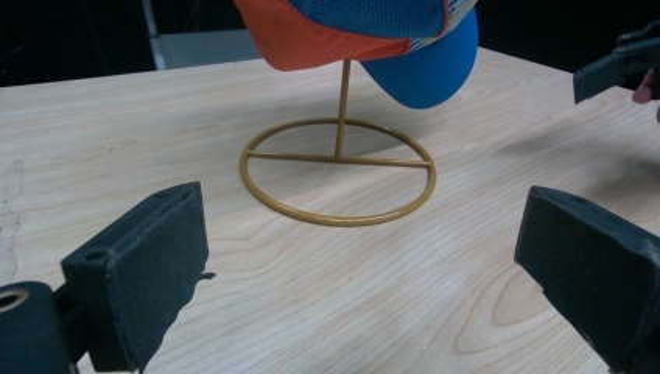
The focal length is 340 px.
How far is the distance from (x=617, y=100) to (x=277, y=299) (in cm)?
53.8

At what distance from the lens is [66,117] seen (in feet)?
1.077

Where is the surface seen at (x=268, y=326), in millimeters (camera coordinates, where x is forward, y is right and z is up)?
(160, -29, -66)

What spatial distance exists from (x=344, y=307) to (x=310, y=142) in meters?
0.174

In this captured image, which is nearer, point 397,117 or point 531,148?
point 531,148

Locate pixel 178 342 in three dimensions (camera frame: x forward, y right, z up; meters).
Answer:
(0.152, -0.069, -0.070)

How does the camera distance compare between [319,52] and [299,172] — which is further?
[299,172]

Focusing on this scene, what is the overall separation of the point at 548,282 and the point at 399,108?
32.7cm

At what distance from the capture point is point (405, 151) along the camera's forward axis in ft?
0.995

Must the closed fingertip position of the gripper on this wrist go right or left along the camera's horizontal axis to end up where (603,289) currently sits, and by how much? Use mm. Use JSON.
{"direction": "right", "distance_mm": 45}

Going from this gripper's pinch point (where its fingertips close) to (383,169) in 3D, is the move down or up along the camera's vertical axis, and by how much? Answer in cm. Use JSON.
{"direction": "up", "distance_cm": 2.3}

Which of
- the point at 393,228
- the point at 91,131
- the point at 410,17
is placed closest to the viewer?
the point at 410,17

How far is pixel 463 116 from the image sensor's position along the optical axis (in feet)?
1.254

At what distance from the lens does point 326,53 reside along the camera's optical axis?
0.180 m

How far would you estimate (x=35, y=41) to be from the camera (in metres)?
1.365

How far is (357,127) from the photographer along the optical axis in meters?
0.340

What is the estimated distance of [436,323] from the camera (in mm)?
166

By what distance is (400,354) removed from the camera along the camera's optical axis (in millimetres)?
152

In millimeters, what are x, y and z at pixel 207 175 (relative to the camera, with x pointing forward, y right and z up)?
(260, -94, 9)

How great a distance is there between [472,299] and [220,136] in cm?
24.7

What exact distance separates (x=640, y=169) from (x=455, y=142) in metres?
0.164

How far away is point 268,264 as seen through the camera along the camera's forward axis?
0.192 m

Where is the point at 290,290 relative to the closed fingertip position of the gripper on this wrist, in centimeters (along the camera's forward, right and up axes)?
(6.4, -3.0, -4.7)

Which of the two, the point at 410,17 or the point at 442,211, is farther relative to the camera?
the point at 442,211

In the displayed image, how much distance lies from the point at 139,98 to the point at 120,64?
4.217 feet

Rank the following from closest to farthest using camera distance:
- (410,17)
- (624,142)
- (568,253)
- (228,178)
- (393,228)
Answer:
(568,253), (410,17), (393,228), (228,178), (624,142)

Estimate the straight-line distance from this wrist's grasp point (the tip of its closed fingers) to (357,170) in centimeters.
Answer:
16.4
